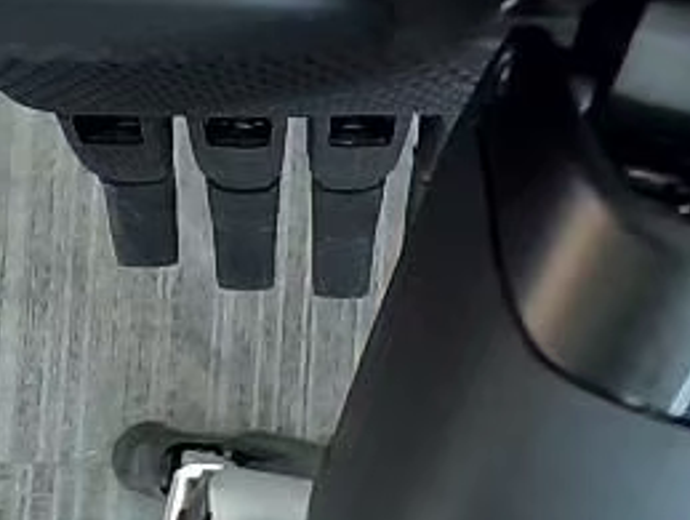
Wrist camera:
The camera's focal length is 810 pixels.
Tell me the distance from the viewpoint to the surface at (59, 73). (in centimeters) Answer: 8.3 centimeters
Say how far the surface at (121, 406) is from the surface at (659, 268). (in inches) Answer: 23.9 inches
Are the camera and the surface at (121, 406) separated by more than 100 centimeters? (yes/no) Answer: No
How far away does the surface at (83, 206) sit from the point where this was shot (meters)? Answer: 0.611 meters
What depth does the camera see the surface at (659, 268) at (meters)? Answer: 0.052 meters
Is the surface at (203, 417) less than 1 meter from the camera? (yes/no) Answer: Yes
